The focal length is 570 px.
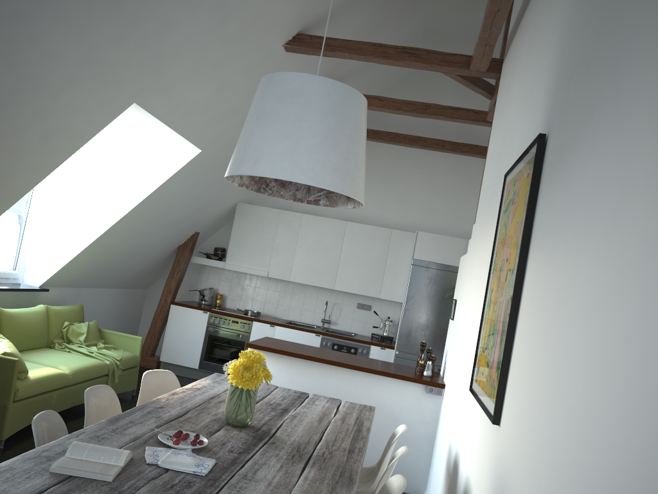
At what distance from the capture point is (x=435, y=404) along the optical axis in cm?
462

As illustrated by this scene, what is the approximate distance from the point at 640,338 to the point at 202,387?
2806 mm

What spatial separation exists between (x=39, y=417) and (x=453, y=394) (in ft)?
8.61

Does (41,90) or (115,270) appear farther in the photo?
(115,270)

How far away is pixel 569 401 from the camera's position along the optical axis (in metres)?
1.45

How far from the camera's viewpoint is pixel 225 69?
4.68 m

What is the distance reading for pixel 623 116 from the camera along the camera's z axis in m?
1.43

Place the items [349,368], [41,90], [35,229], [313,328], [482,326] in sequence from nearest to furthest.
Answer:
[482,326] → [41,90] → [349,368] → [35,229] → [313,328]

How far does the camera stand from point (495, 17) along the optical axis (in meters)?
3.80

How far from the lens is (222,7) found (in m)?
3.98

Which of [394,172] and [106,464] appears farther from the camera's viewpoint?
[394,172]

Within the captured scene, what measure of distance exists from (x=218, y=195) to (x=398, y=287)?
8.30 ft

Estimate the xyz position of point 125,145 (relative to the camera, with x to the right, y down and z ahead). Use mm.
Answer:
(-2053, -1028, 5754)

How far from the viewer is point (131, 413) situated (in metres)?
2.65

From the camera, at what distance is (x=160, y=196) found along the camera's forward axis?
5.89 metres

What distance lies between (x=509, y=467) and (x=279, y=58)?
4.15 m

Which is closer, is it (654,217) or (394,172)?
(654,217)

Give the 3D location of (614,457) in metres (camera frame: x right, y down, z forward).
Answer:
(0.56, 0.41, 1.12)

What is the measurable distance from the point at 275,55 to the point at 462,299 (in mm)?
2661

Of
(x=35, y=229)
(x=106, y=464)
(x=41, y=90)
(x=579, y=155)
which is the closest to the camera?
(x=579, y=155)

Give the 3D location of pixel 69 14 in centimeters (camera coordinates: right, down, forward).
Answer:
(-143, -128, 314)

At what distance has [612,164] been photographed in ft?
4.75

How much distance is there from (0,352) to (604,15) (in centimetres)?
423
